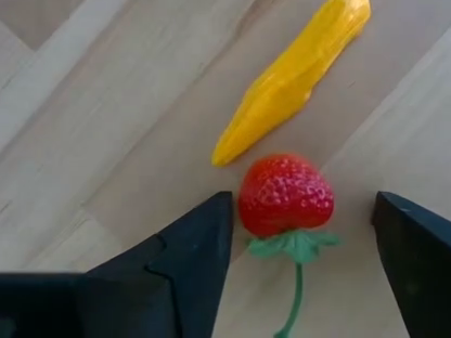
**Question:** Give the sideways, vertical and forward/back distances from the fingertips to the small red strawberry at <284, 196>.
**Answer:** left by 0.2 in; up by 0.5 in; back by 0.7 in

